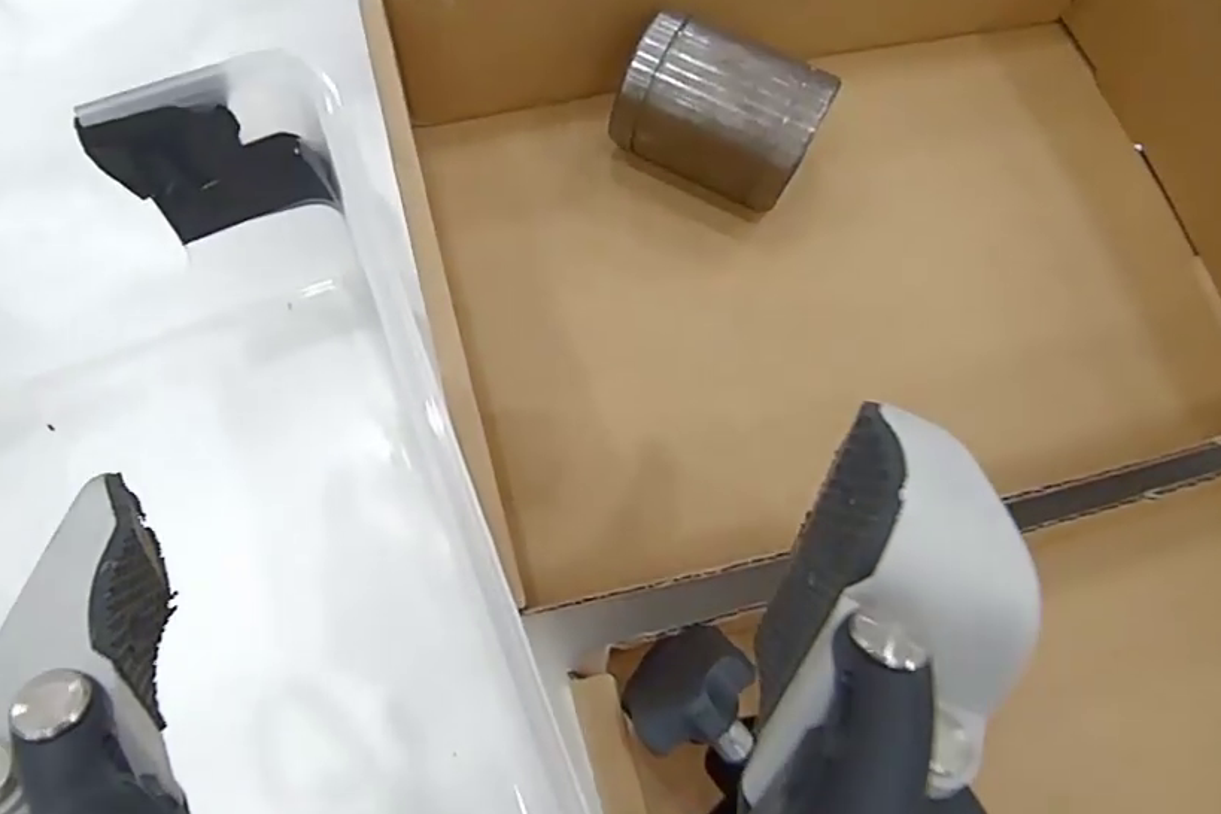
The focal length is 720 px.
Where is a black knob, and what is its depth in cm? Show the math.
Position in the image: (691, 683)
Edges: (683, 743), (692, 626)
Span in pixels = sqrt((692 - 683)**2 + (743 - 626)**2) = 117 px
Physical span ~ 2.7 cm
Depth = focal length * physical span / span in pixels = 720 * 2.7 / 117 = 16.6 cm
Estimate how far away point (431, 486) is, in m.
0.255
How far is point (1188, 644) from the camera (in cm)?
22.9
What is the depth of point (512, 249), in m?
0.279
